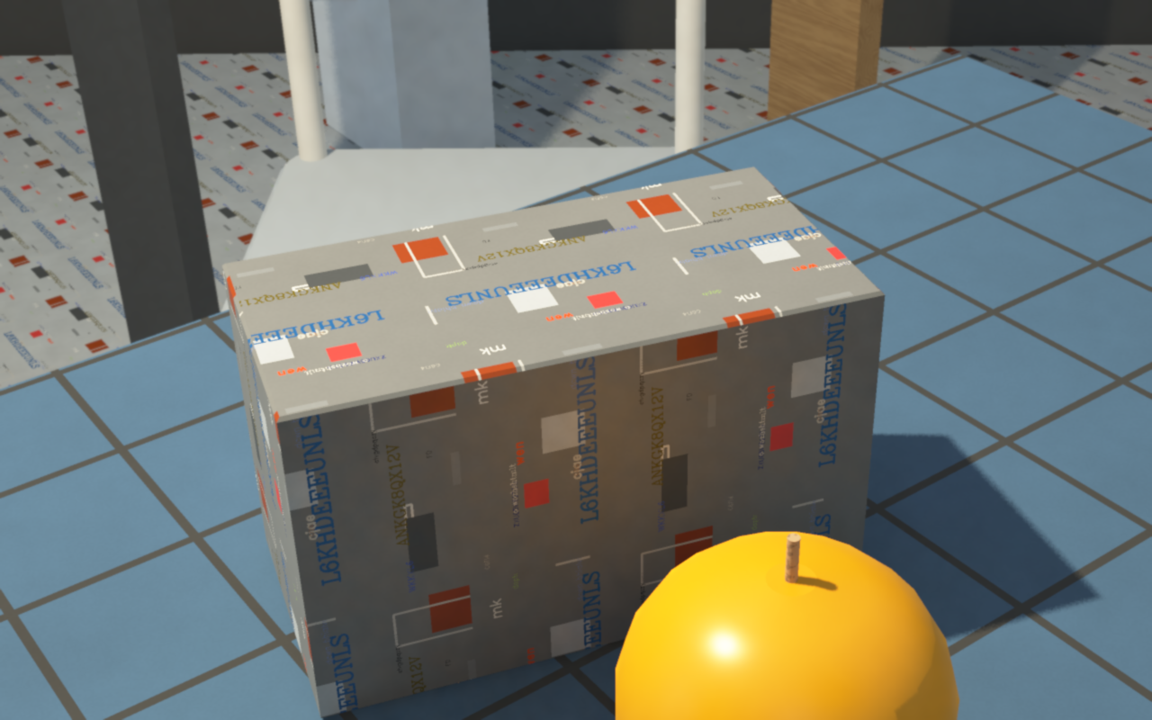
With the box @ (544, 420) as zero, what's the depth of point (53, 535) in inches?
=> 3.2
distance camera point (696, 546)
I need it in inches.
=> 15.2
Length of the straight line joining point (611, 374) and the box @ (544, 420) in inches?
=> 0.7
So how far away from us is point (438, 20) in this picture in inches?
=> 100.7
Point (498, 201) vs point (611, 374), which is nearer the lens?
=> point (611, 374)
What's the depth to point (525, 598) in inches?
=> 14.8
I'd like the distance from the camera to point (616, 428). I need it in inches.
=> 14.1
